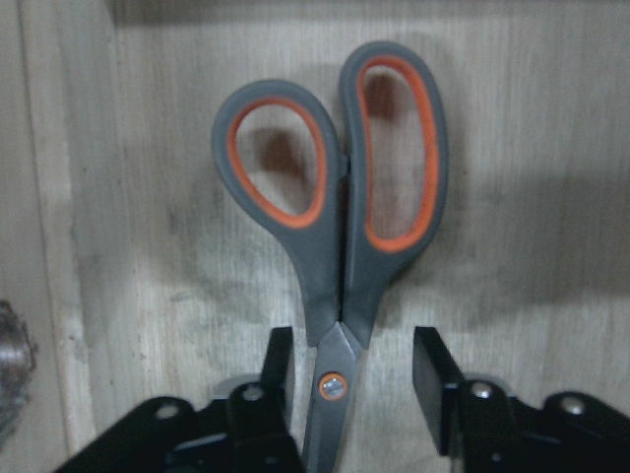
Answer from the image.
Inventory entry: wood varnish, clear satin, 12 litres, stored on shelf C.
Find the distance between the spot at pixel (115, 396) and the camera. 0.158 meters
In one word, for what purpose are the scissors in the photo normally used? Cutting
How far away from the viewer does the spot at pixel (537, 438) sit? 0.100 meters
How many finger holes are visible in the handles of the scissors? Two finger holes
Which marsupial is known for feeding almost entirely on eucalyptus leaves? The koala
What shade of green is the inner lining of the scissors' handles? The inner lining of the handles is orange rather than green.
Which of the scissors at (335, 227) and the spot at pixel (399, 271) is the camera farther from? the spot at pixel (399, 271)
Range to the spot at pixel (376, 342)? 0.176 meters
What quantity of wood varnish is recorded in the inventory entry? 12 litres
